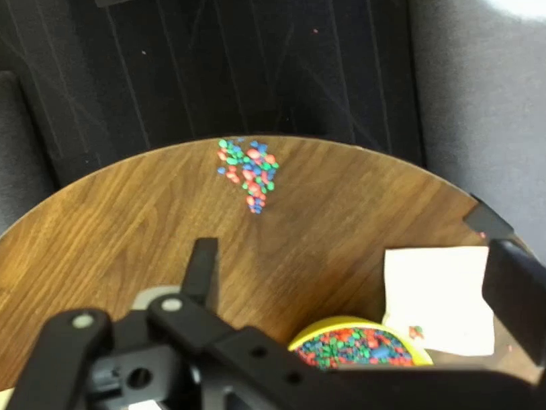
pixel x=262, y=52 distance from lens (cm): 139
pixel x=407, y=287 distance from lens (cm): 51
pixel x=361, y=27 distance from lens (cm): 138
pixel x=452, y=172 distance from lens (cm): 106
